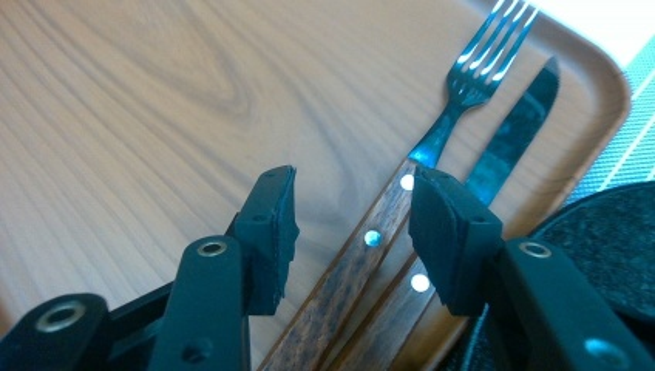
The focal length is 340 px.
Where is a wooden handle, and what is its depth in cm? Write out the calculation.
Location: (297, 353)
Opposite edges: (332, 263), (364, 285)
Apparent span = sqrt((364 - 332)^2 + (285 - 263)^2) = 39 px
Actual span ≈ 1.3 cm
Depth = focal length * actual span / apparent span = 340 * 1.3 / 39 = 11.3 cm
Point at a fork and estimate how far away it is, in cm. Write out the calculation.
Location: (473, 79)
Opposite edges: (451, 69), (490, 95)
Apparent span = sqrt((490 - 451)^2 + (95 - 69)^2) = 47 px
Actual span ≈ 2.2 cm
Depth = focal length * actual span / apparent span = 340 * 2.2 / 47 = 15.9 cm
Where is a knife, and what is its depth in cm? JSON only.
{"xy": [379, 339], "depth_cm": 10.6}
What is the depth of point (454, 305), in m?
0.077
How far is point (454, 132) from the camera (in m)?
0.152
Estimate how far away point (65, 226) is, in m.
0.127
